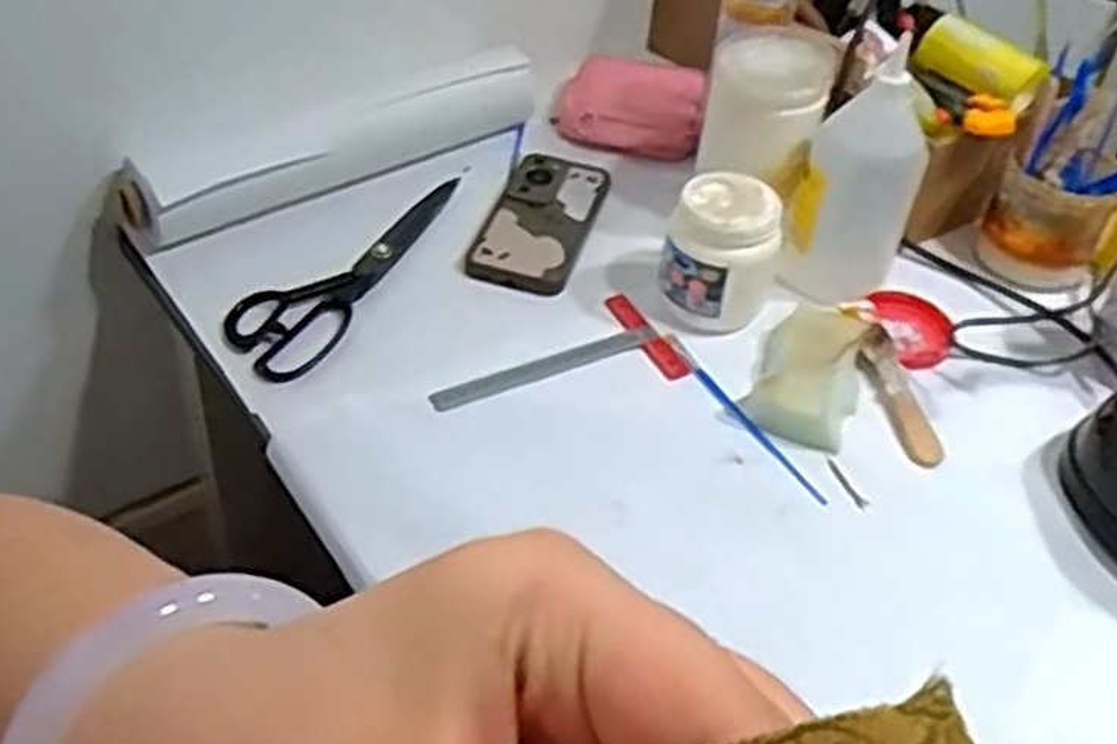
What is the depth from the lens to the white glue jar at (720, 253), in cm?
77.2
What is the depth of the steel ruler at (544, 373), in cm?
75.0
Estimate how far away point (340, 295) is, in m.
0.802
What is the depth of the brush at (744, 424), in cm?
71.9
